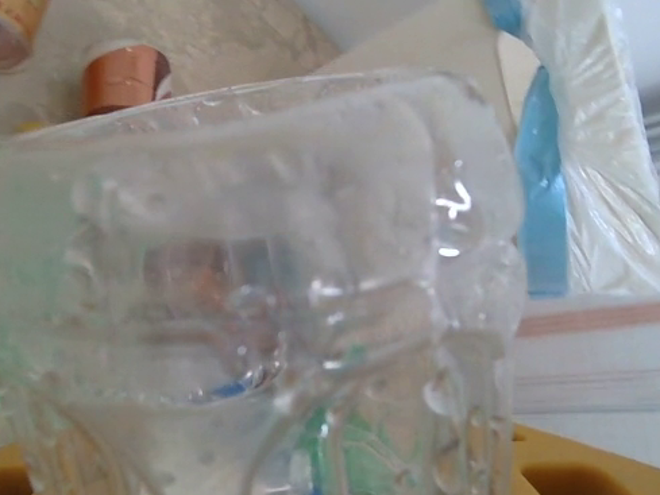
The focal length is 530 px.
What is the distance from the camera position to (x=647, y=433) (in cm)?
67.9

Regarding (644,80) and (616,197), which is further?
(644,80)

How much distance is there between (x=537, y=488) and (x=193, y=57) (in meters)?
0.461

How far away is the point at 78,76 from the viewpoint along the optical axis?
0.351 meters

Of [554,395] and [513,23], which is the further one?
[554,395]

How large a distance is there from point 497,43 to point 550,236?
121mm

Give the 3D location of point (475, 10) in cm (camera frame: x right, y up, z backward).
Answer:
(9.3, 15.2, -34.2)

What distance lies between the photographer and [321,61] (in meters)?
0.663

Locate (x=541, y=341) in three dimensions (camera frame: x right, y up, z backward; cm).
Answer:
(30.2, -13.5, -78.0)

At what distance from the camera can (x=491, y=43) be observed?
32.5 centimetres

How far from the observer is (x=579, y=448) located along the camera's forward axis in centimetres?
7.6

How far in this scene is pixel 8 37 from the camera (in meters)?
0.261

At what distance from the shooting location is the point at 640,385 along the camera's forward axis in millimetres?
700

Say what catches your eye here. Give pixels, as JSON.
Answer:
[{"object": "clear bottle", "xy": [236, 327]}]

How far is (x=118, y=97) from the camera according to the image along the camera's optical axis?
0.311 m

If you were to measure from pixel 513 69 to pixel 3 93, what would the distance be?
1.008 ft

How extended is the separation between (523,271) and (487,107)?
4.55 inches

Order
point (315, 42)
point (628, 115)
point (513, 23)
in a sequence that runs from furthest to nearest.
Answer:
point (315, 42)
point (513, 23)
point (628, 115)
